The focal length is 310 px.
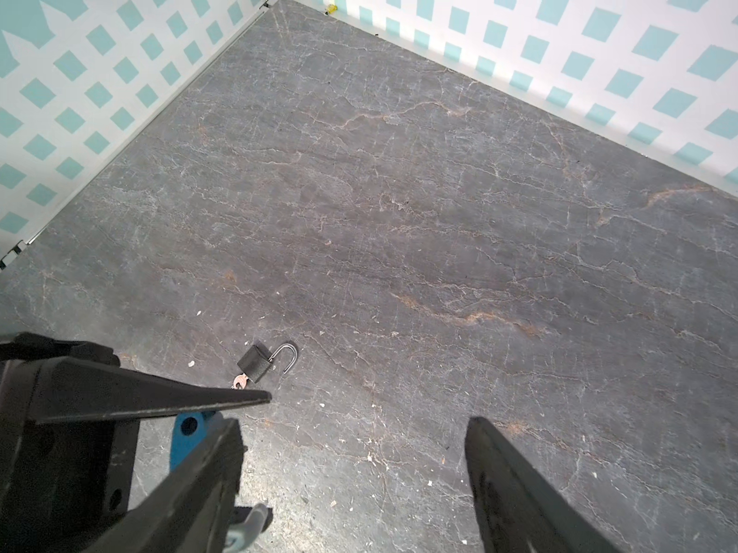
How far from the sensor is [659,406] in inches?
13.21

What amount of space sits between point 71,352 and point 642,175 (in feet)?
1.88

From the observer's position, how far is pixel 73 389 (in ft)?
0.35

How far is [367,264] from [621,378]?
298mm

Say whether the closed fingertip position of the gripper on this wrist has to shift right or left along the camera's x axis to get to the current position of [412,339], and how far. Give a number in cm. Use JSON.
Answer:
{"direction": "right", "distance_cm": 5.5}

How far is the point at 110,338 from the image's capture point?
1.296ft

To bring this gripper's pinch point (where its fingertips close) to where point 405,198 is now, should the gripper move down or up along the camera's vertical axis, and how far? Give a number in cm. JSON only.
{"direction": "up", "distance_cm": 14.8}

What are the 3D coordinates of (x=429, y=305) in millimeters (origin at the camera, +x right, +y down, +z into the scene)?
(72, 32, 380)

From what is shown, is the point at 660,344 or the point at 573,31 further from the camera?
the point at 573,31

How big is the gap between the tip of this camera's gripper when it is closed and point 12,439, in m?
0.12

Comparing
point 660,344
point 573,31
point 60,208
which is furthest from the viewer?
point 60,208

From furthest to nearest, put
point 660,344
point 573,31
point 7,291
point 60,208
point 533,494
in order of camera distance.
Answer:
point 60,208 → point 7,291 → point 573,31 → point 660,344 → point 533,494

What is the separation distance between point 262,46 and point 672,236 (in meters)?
0.67

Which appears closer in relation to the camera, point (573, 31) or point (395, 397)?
point (395, 397)

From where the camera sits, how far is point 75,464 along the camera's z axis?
0.409 feet

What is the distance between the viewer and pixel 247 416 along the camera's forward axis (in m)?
0.36

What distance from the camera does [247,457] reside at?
344mm

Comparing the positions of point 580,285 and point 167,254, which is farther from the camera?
point 167,254

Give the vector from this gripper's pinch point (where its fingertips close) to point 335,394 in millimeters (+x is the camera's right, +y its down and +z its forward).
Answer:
(-34, 79, 262)

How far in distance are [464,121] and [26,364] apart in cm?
50.0

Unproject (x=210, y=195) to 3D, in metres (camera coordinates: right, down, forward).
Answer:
(-0.241, -0.115, 0.452)

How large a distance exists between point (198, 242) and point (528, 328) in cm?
44.2

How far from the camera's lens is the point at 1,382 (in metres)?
0.11

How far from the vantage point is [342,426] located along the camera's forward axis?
34.8 centimetres

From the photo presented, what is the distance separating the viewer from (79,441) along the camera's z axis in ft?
0.42

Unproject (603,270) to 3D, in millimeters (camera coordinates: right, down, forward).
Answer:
(275, -7, 379)

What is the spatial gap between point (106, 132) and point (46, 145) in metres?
0.09
